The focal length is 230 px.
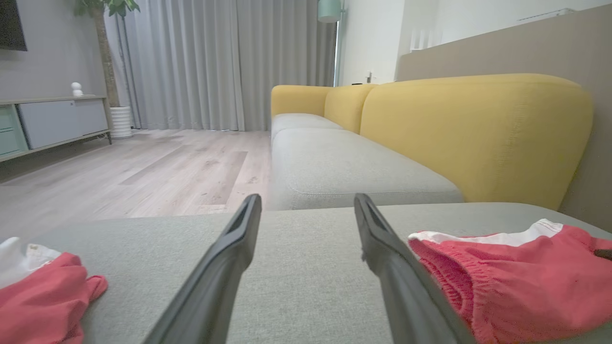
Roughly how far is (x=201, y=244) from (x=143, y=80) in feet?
12.581

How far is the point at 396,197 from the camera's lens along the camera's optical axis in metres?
0.653

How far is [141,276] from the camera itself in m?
0.263

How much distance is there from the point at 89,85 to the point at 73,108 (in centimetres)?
85.0

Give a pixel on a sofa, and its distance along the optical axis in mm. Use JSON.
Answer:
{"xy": [473, 134], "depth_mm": 726}

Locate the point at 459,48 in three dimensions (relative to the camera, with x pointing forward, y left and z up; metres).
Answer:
(1.172, -0.794, 0.696)

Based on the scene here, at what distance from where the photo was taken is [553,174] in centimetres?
65.9

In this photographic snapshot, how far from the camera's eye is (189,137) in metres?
2.909

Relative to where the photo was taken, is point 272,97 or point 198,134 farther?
point 198,134

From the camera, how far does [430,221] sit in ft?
1.338

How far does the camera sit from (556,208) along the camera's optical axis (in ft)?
2.356

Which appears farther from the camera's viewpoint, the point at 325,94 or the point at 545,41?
the point at 325,94

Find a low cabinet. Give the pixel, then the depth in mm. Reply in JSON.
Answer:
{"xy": [52, 120], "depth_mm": 1697}

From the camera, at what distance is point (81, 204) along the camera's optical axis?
3.926 ft

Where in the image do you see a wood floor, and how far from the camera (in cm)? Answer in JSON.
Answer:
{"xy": [143, 171], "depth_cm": 169.3}

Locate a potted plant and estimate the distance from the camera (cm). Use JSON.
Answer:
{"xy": [120, 122], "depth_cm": 263.3}

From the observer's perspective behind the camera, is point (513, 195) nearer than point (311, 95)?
Yes

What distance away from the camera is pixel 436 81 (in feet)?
3.237

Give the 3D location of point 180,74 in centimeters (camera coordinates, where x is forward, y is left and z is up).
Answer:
(320.1, 175.3, 150.9)

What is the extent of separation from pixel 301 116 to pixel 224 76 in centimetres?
169.6

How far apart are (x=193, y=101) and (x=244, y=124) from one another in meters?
0.774
